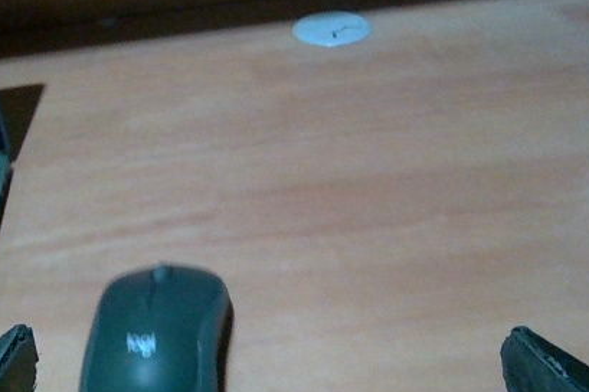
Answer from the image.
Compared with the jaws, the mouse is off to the left.
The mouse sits 0.220 meters from the camera.
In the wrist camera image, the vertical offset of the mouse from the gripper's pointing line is 0.088 meters down.
